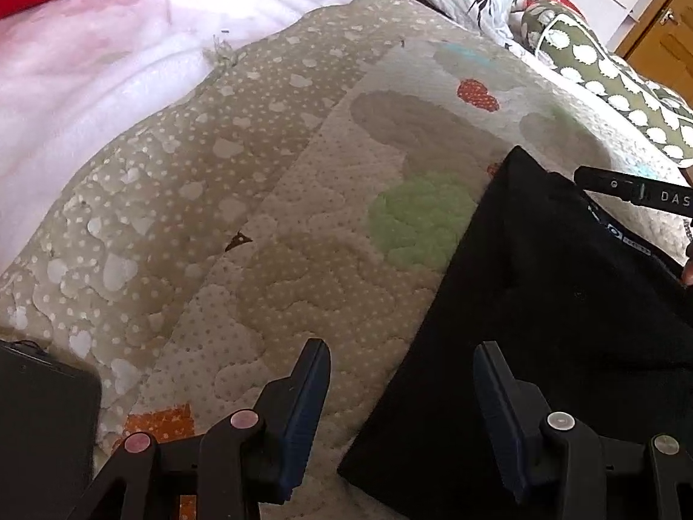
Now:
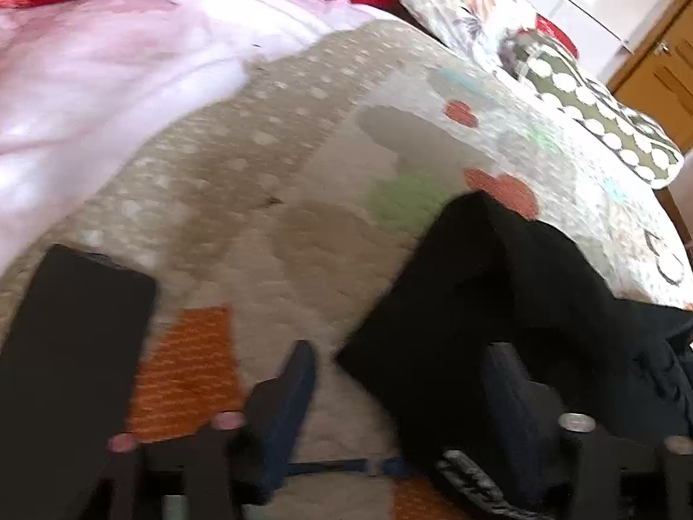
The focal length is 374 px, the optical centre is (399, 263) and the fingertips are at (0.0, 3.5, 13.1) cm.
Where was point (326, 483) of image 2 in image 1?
out of view
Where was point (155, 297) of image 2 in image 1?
[97, 398]
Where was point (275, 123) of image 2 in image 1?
[242, 126]
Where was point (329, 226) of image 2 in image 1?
[317, 268]
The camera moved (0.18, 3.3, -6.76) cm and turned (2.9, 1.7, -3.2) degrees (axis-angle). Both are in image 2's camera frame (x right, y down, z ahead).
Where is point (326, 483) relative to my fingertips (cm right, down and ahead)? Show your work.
In image 1: out of view, so can't triangulate
Depth by eye ≈ 14.8 cm
Right of the camera ≈ -3.4 cm
Down from the camera ≈ 10.1 cm
From the fingertips = (right, down, depth) - fingertips = (-3.4, 10.1, 14.8) - (0.0, 3.5, 13.1) = (-3.4, 6.6, 1.7) cm
Between the fingers? no
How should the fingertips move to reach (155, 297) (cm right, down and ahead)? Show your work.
In image 1: (97, 398)
Lens distortion: too large to triangulate
Depth by eye ≈ 16.2 cm
Right of the camera ≈ -12.5 cm
Down from the camera ≈ 1.8 cm
From the fingertips = (right, down, depth) - fingertips = (-12.5, 1.8, 16.2) - (0.0, 3.5, 13.1) = (-12.5, -1.7, 3.1) cm
Between the fingers? no
